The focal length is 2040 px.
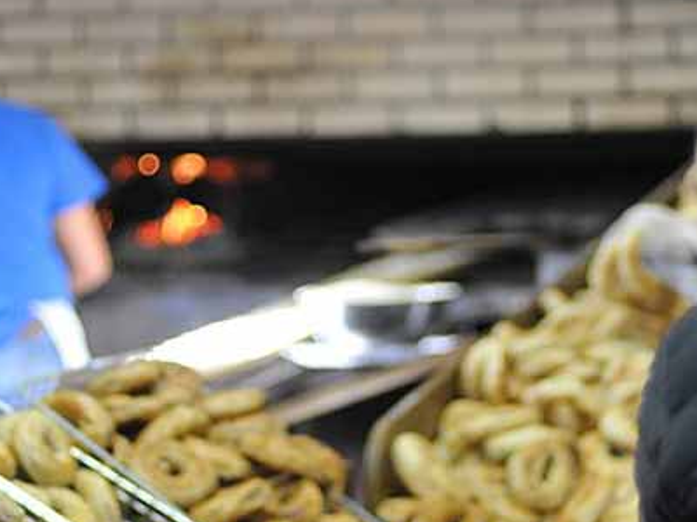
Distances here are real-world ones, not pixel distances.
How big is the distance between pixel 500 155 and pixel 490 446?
9.80 feet

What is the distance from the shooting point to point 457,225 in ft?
22.8

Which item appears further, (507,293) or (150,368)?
(507,293)

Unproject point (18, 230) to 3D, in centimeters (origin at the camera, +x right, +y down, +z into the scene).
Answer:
(-82, -8, 509)

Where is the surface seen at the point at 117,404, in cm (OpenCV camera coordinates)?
(-42, 26, 371)

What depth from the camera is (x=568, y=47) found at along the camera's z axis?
6708mm

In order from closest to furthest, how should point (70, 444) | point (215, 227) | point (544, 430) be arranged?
point (70, 444), point (544, 430), point (215, 227)

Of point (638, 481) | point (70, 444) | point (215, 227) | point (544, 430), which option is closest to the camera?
point (638, 481)

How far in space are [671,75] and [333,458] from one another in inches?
128

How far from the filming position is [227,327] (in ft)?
17.3

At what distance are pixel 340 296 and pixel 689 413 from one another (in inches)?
142

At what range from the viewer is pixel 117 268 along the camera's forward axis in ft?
24.2

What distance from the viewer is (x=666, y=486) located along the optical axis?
84.7 inches

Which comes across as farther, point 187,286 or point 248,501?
point 187,286

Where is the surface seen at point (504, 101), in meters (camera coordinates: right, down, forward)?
(0.52, -0.53, 6.76)

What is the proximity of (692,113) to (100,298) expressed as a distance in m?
2.16

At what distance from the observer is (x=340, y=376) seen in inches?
203

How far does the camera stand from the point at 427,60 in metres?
6.76

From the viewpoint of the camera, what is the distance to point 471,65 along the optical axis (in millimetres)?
6765

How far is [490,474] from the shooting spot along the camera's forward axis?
4.32m

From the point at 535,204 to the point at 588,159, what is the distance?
274 mm

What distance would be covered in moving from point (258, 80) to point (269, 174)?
62 cm

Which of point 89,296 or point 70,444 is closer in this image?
point 70,444
